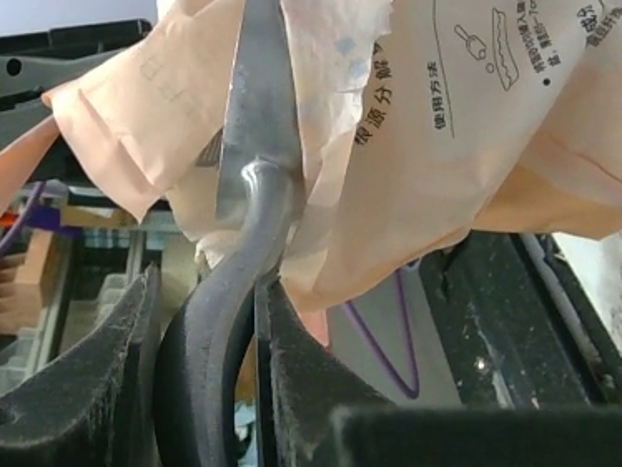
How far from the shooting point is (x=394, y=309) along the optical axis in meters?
0.63

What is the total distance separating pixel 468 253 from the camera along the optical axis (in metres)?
0.48

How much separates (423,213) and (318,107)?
0.05 meters

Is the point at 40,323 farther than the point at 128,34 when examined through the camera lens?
Yes

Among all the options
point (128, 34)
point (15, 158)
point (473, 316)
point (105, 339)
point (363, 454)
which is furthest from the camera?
point (473, 316)

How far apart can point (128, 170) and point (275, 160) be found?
69 mm

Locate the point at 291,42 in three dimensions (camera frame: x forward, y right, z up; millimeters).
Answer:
(166, -5, 49)

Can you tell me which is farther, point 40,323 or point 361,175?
point 40,323

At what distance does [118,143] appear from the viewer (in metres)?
0.21

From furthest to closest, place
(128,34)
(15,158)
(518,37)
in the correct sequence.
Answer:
1. (128,34)
2. (15,158)
3. (518,37)

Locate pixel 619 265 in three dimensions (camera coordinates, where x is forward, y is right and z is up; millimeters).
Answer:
(320, 142, -14)

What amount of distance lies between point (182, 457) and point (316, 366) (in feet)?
0.09

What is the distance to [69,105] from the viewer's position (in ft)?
0.72

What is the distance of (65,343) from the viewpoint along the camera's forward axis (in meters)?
2.60

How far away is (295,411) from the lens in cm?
7.4

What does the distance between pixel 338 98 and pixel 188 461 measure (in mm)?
100

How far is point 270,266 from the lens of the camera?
0.463ft

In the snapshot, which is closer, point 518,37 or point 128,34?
point 518,37

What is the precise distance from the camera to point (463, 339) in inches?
18.89

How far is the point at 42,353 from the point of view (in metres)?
2.42

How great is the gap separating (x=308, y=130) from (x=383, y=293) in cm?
50.4

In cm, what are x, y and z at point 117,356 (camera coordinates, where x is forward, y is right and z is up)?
(9.3, -2.8, -1.8)

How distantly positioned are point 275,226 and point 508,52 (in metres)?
0.09
